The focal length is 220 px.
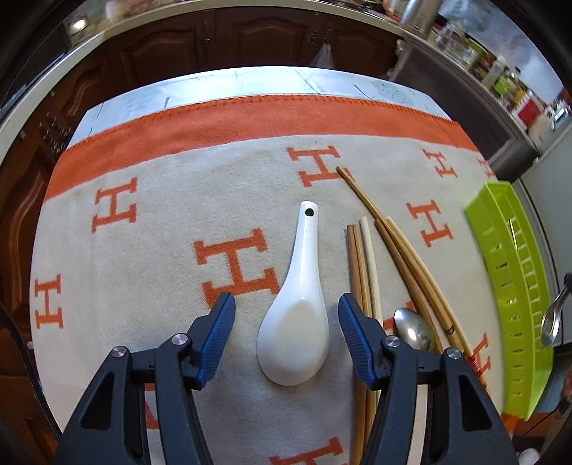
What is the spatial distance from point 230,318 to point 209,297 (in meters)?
0.022

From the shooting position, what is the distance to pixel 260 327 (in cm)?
11.7

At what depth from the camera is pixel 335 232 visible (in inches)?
5.96

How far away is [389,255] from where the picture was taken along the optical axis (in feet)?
0.496

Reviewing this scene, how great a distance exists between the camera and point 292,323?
0.109 m

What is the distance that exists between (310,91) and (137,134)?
21.2 centimetres

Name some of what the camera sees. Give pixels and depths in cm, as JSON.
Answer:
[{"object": "white ceramic spoon", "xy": [293, 333], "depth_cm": 10.8}]

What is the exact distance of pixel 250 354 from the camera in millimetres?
114

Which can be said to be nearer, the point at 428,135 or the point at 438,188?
the point at 438,188

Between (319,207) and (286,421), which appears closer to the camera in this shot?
(286,421)

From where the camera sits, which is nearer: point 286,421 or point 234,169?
point 286,421

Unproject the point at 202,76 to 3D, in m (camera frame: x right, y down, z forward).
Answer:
(-0.115, -0.232, 0.227)

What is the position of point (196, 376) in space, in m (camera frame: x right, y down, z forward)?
(-0.031, 0.047, 0.062)

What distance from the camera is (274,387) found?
0.107 meters

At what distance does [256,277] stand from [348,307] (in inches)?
2.30

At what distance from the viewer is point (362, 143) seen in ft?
0.642

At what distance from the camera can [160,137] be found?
0.547ft

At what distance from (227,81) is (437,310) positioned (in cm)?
33.8
